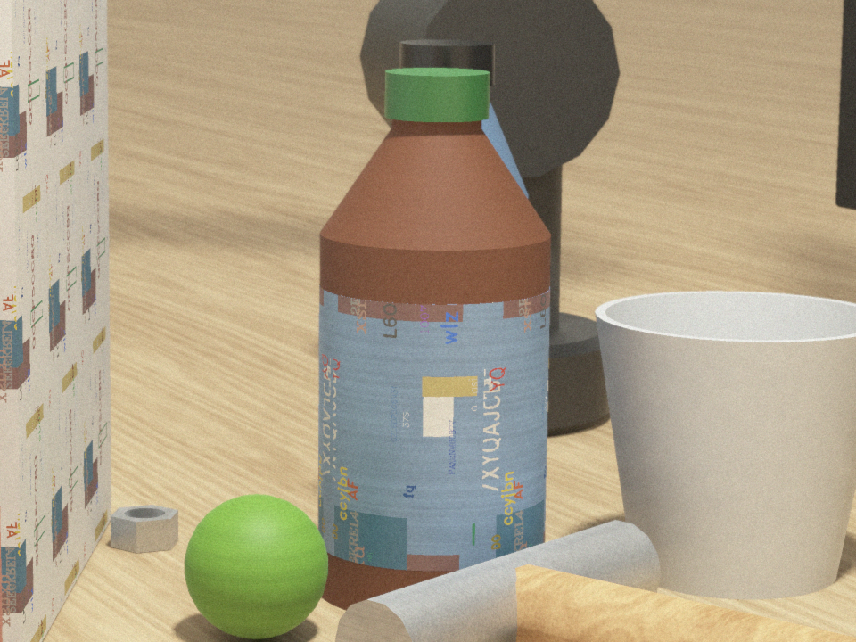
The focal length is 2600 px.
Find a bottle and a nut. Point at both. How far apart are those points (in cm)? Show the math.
Bottle: pixel (431, 349), depth ≈ 72.3 cm
Nut: pixel (144, 529), depth ≈ 80.5 cm
Difference across the image ≈ 10.5 cm
Depth difference = 80.5 - 72.3 = 8.2 cm
Distance = sqrt(difference across the image^2 + depth difference^2) = sqrt(10.5^2 + 8.2^2) = 13.3 cm
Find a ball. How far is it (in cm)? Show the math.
Position in the image: (256, 566)
Edges: (185, 566), (327, 566)
Size in the image = 327 - 185 = 142 px
Actual size ≈ 3.9 cm
Depth = focal length * actual size / size in the image = 2600 * 3.9 / 142 = 71.4 cm
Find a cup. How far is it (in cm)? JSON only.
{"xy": [735, 435], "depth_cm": 74.7}
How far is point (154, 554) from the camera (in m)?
0.806
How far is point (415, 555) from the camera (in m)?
0.734
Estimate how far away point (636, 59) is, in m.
2.890
